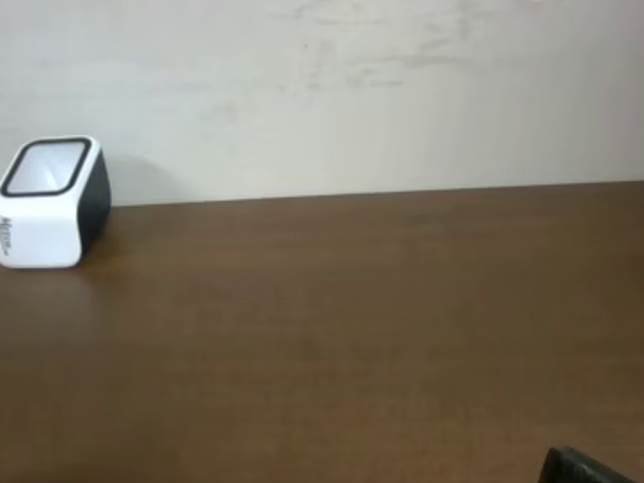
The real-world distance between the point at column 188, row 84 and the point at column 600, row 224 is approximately 16.4 inches.
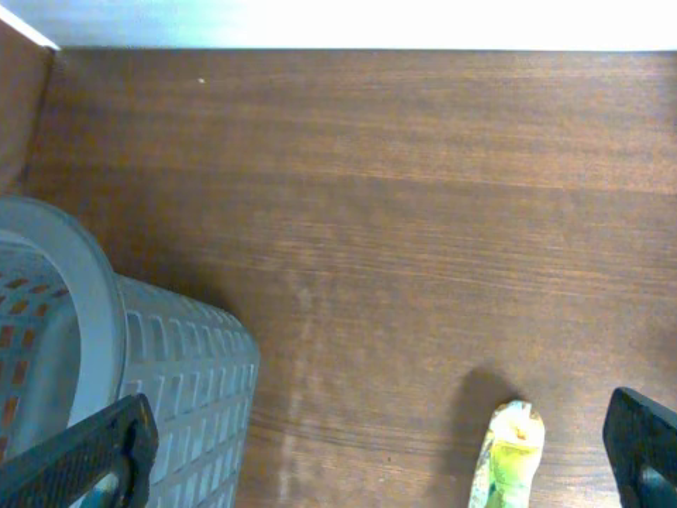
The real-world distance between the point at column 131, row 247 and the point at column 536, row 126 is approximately 18.3 inches.
